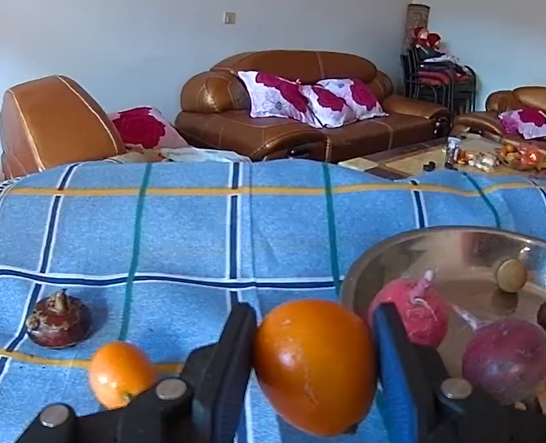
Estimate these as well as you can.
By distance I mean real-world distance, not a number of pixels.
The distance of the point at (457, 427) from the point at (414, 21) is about 4.84 m.
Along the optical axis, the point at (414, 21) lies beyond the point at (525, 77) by 0.69 m.
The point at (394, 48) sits 3.93 m from the camera.
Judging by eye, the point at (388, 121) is 2.87 m from the camera.
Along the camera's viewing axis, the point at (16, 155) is 1.28 m out.
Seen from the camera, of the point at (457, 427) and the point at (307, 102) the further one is the point at (307, 102).
